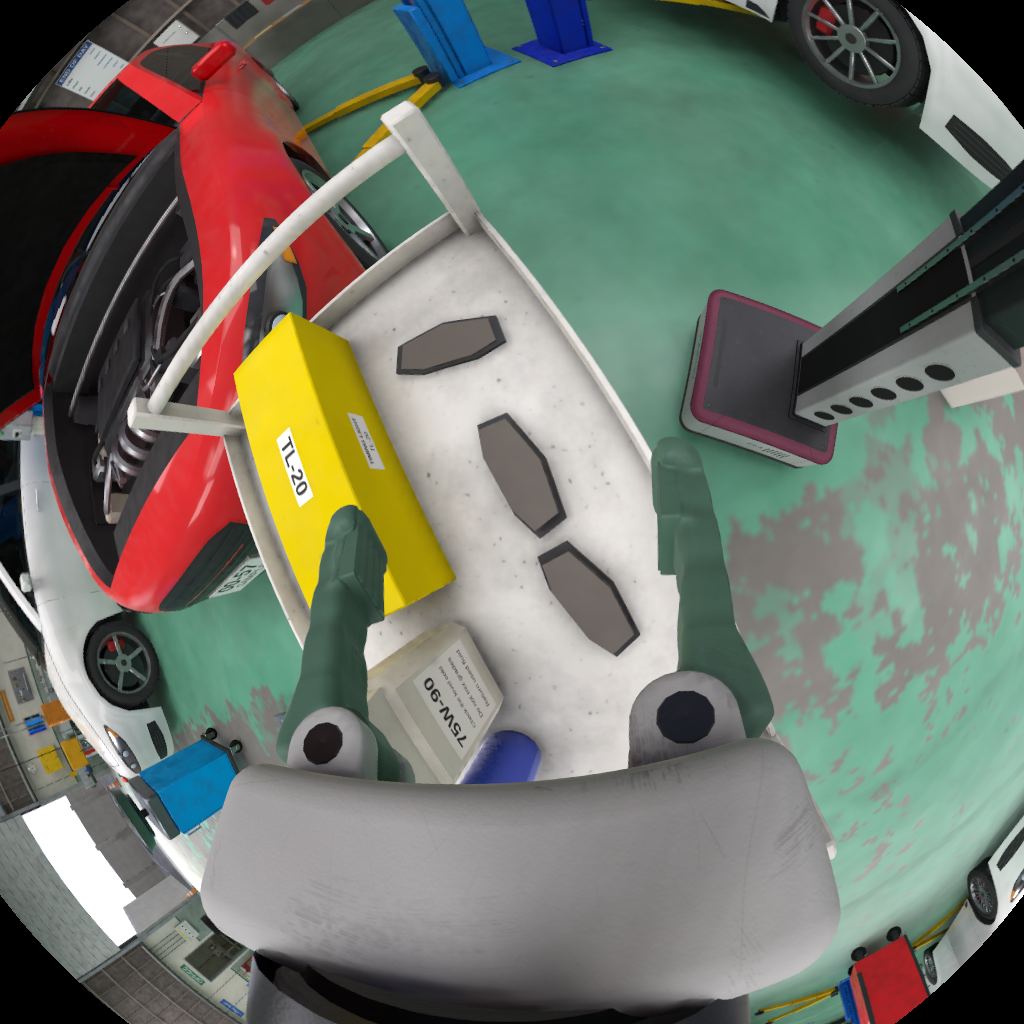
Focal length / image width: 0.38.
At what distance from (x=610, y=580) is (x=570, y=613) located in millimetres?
46

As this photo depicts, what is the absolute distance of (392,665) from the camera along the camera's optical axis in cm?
25.7

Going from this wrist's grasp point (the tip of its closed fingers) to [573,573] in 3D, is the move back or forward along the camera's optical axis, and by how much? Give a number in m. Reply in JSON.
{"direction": "forward", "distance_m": 0.189}

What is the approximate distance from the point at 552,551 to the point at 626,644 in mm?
110

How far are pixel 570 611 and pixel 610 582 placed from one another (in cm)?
4.3

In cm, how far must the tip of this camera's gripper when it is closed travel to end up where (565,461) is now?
21.2

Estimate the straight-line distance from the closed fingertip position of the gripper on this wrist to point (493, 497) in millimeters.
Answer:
222

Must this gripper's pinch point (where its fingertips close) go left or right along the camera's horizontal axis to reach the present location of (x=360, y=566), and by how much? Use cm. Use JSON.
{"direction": "left", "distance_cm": 4.5}

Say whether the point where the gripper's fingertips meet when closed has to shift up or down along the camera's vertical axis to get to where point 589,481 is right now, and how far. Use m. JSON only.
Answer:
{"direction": "up", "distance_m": 0.024}

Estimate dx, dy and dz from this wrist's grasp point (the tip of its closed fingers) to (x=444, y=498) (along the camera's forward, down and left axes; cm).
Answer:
(23.4, -1.0, 6.4)

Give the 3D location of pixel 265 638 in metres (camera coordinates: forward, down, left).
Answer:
(1.565, 0.625, 1.218)

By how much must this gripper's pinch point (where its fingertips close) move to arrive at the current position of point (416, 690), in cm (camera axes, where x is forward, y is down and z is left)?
(11.3, 13.0, 6.7)

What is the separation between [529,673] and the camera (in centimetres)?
35.7

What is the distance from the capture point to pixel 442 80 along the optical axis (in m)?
1.11

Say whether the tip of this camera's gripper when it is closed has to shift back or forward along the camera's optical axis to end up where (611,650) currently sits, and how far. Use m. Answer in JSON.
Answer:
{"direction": "forward", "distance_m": 0.184}

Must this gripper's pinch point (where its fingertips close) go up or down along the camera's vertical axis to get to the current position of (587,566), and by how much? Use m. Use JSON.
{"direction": "down", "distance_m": 0.050}

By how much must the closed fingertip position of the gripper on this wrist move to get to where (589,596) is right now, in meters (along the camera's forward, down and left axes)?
(0.187, 0.076, -0.068)

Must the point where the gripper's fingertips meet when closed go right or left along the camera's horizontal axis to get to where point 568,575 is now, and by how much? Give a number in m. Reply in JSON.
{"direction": "right", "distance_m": 0.050}

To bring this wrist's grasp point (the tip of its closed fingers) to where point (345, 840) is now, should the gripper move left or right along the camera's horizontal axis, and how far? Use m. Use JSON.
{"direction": "left", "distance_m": 0.019}

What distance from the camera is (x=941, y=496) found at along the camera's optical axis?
788 mm
